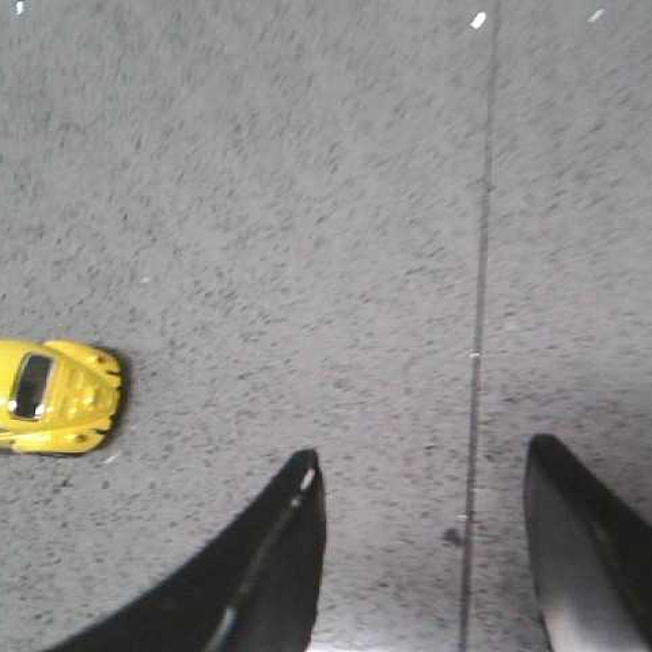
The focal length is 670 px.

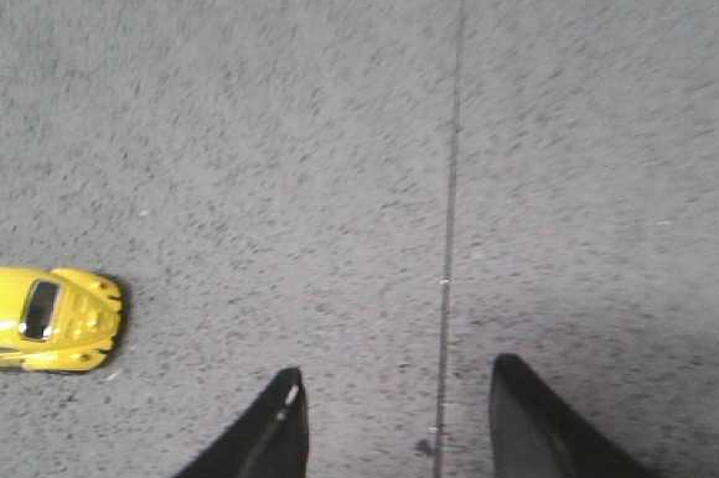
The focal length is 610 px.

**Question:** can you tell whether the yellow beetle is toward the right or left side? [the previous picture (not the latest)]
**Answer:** Left.

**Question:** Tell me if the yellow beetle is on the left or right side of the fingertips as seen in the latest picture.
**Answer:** Left.

